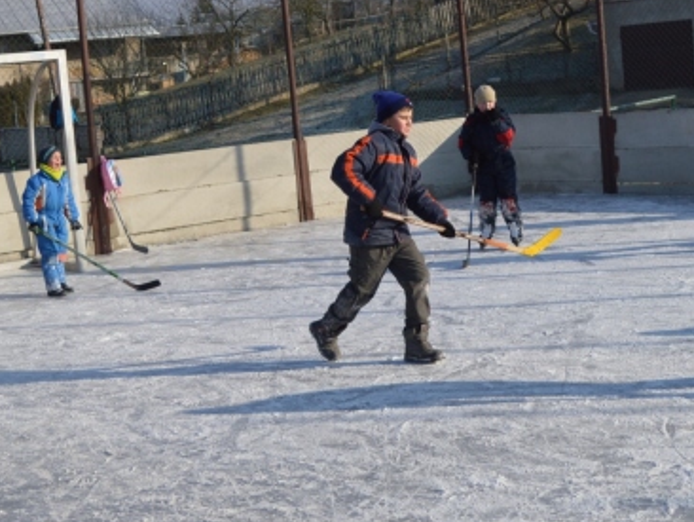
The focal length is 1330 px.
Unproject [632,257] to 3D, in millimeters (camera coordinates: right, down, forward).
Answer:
(2308, -35, 10808)

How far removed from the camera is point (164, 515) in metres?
5.17

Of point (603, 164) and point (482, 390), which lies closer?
point (482, 390)

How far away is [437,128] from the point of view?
16482 mm

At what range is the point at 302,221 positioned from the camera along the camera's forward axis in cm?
1554

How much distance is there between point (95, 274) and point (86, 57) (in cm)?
253

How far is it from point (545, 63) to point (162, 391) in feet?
76.4

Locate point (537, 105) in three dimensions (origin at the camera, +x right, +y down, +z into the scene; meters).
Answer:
(4.05, -3.31, 28.14)

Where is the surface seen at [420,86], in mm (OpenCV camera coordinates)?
(1621, -3876, 29329)

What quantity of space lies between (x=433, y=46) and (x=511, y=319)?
23853mm

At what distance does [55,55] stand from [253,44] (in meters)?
19.6

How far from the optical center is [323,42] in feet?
105

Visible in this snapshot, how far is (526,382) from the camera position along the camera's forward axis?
6.86 m

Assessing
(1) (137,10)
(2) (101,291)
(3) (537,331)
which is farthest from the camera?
(1) (137,10)

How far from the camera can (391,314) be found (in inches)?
357

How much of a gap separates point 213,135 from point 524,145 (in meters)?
11.9

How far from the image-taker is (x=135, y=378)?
303 inches

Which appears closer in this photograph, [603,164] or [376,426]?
[376,426]

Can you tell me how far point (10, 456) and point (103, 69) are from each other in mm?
22131

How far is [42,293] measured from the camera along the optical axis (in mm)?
11566

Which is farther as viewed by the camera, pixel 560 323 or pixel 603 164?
pixel 603 164

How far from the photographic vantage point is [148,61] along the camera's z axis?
1145 inches

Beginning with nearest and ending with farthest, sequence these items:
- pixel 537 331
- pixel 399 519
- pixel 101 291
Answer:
1. pixel 399 519
2. pixel 537 331
3. pixel 101 291
